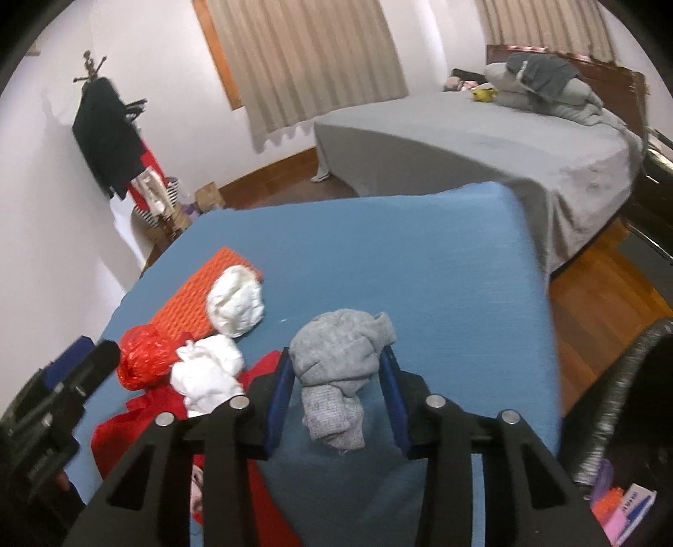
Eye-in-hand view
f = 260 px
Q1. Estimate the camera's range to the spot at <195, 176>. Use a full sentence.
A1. The spot at <195, 176> appears at a camera distance of 1936 mm.

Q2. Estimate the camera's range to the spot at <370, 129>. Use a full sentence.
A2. The spot at <370, 129> appears at a camera distance of 982 mm.

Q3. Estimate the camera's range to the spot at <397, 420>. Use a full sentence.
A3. The spot at <397, 420> appears at a camera distance of 76 mm.

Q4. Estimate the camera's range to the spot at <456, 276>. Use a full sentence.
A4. The spot at <456, 276> appears at a camera distance of 197 mm.

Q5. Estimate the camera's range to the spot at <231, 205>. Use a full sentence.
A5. The spot at <231, 205> appears at a camera distance of 2095 mm.

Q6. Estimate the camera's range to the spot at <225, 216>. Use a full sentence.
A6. The spot at <225, 216> appears at a camera distance of 446 mm.

